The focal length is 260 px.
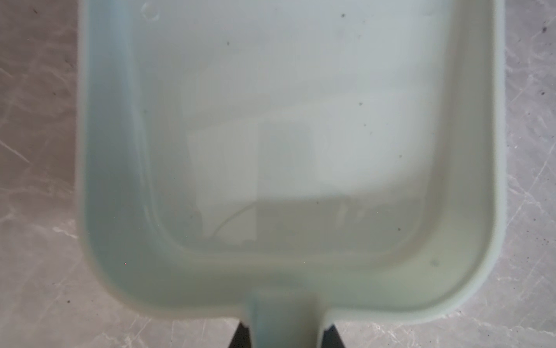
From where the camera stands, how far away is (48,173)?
0.144 m

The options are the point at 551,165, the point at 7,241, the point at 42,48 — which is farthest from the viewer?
the point at 551,165

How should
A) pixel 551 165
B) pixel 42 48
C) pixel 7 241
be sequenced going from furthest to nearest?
1. pixel 551 165
2. pixel 7 241
3. pixel 42 48

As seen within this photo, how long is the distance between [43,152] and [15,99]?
0.026 m

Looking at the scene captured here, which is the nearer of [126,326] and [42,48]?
[42,48]

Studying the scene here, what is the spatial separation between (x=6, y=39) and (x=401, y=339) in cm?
28.9

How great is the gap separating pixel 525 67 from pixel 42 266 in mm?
313

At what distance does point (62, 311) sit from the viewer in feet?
0.533

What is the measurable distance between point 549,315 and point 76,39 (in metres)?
0.364

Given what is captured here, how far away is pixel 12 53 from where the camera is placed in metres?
0.129

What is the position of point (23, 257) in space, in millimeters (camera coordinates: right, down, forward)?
(-144, 44, 153)

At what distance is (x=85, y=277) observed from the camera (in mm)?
160

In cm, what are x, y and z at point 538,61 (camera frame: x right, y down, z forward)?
(16.5, -6.6, 15.9)

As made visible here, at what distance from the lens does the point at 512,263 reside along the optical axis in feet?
0.619

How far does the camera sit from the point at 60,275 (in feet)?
0.518

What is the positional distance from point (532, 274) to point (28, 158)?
0.338 m

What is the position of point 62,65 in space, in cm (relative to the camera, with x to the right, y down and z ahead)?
(-10.6, -5.0, 13.2)

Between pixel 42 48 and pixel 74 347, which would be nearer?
pixel 42 48

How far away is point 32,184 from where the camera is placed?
0.145 meters

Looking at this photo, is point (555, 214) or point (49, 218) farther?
point (555, 214)

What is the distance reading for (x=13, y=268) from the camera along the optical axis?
0.506 ft

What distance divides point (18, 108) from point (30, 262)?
0.081 m

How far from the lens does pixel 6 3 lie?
4.92 inches
